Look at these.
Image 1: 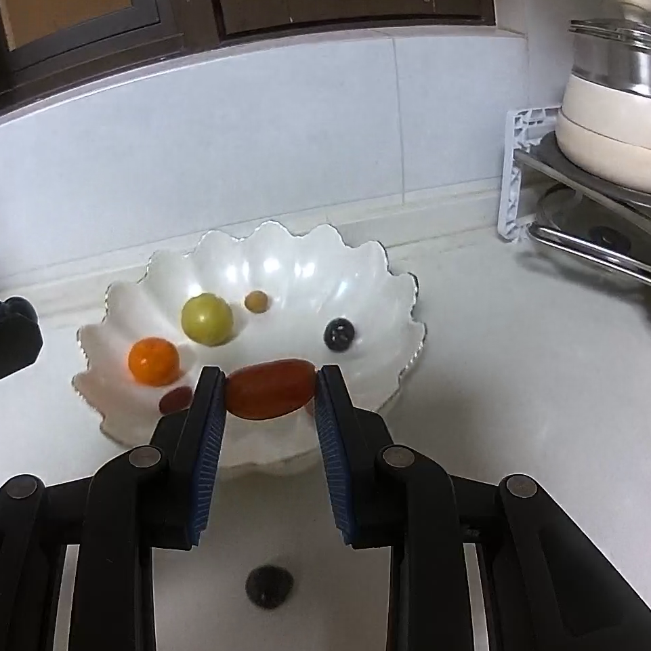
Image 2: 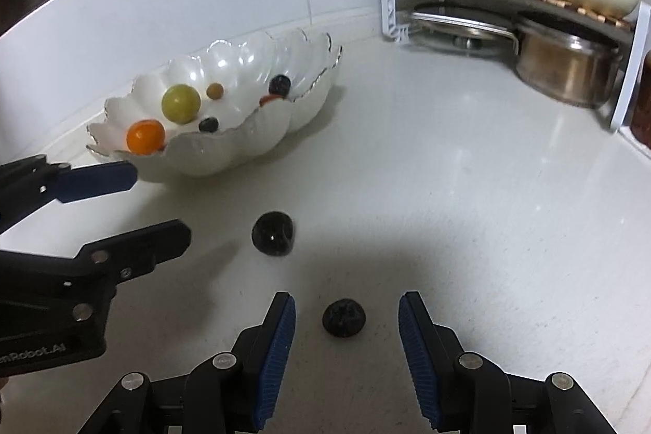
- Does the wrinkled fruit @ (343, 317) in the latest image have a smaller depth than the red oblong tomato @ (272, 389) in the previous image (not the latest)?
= No
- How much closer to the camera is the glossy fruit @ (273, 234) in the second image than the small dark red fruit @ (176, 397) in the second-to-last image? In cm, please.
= 12.7
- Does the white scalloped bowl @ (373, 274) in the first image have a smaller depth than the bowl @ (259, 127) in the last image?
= No
